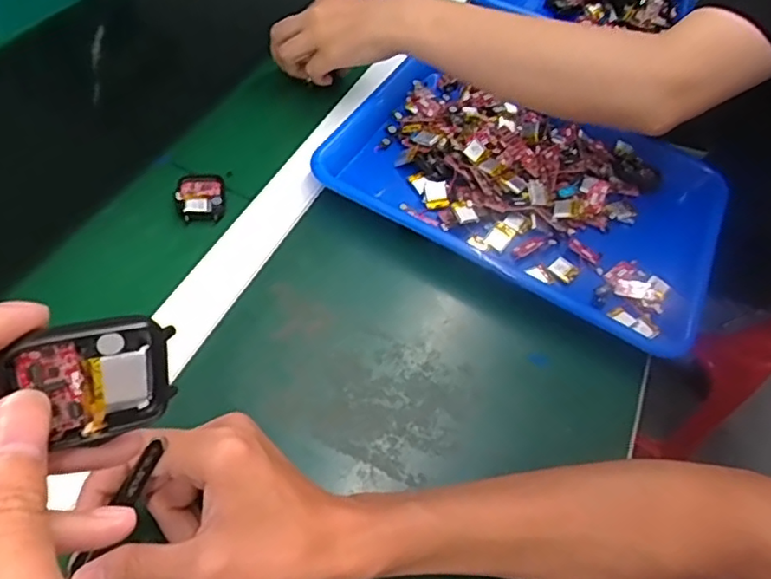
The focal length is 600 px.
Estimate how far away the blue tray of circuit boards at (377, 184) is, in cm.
54.7
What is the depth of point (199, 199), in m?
0.485
